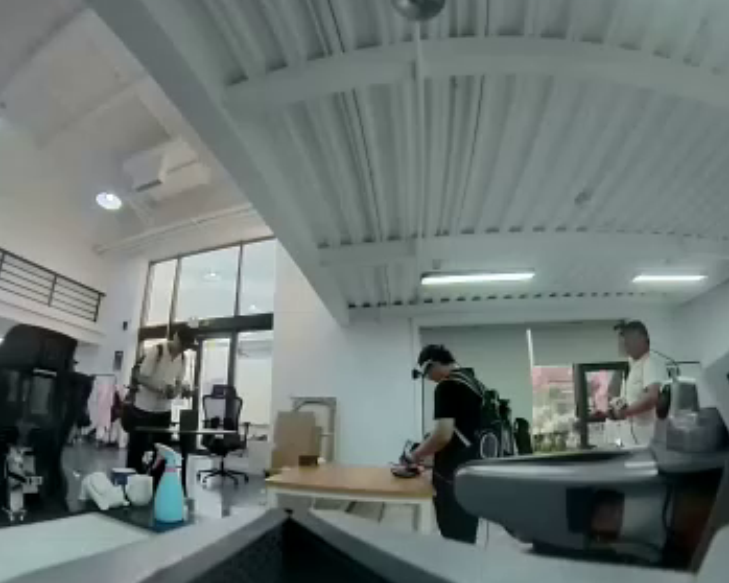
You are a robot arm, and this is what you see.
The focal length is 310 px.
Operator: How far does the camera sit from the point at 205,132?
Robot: 1.54 m.
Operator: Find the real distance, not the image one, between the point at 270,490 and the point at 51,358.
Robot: 1.37 m.
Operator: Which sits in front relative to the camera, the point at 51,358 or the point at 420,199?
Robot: The point at 51,358.
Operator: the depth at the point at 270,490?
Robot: 1.54 m.
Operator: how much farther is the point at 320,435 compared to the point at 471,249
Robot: 0.97 m.
